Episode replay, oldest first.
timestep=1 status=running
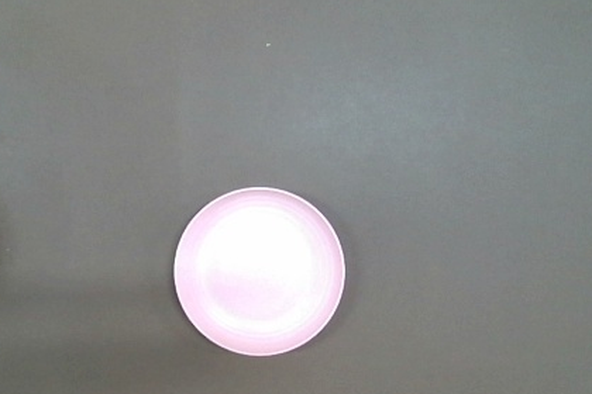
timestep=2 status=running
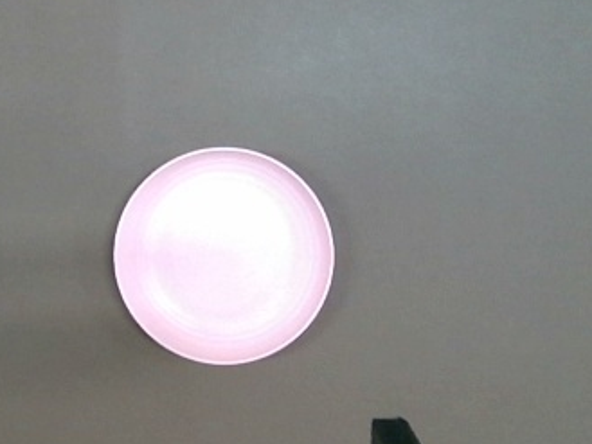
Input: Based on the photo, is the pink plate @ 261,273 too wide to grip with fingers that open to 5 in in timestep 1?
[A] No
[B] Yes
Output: B
